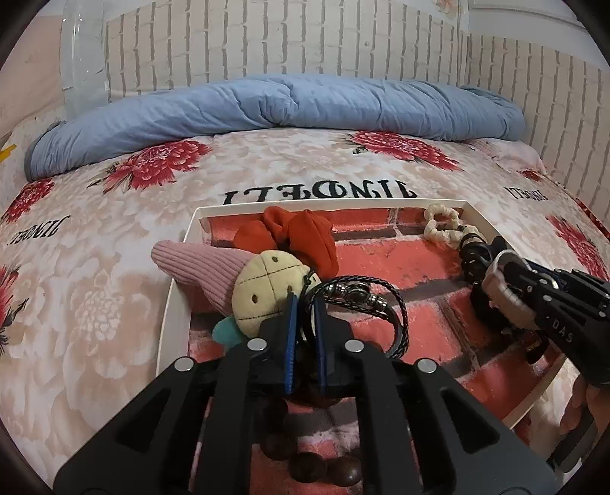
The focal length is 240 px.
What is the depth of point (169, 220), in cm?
24.9
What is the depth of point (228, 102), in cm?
49.8
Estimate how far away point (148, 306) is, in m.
0.159
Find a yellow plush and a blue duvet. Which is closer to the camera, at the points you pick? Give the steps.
Yellow plush: pixel (263, 284), depth ≈ 12.5 cm
Blue duvet: pixel (420, 109), depth ≈ 58.0 cm
Compare the depths: 12.5 < 58.0
Closer: yellow plush
